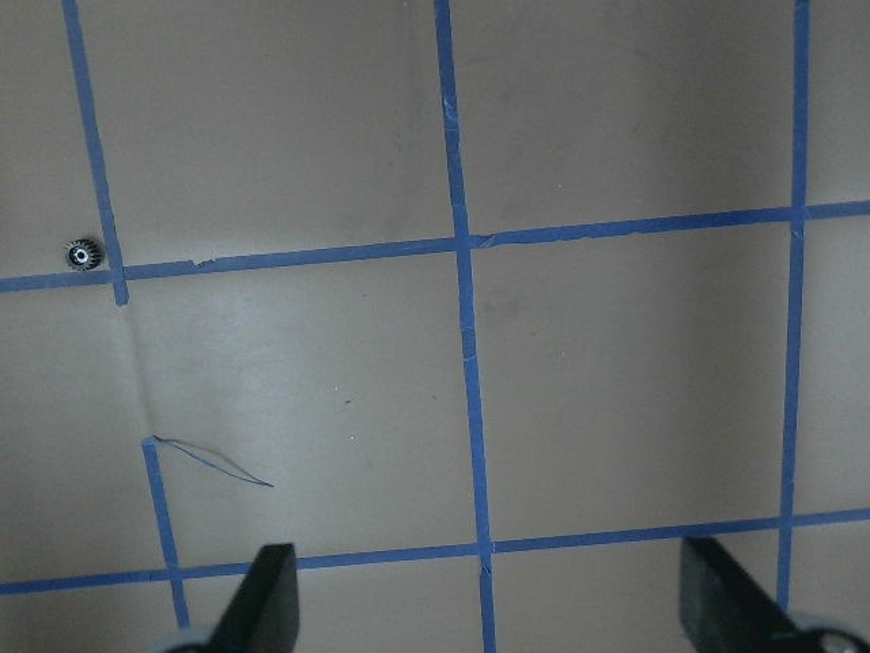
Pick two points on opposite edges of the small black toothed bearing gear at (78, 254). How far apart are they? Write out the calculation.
Real size ≈ 2.4 cm
Edge pixels: (65, 254), (101, 254)
Apparent size = 101 - 65 = 36 px
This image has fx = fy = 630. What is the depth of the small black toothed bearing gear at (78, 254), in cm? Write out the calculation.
Depth = focal length · real size / apparent size = 630 · 2.4 / 36 = 42.0 cm
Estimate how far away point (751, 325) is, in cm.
46.6
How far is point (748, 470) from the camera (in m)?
0.490
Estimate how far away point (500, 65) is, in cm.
42.5
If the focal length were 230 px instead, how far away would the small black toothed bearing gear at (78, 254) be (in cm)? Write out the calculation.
Depth = focal length · real size / apparent size = 230 · 2.4 / 36 = 15.3 cm
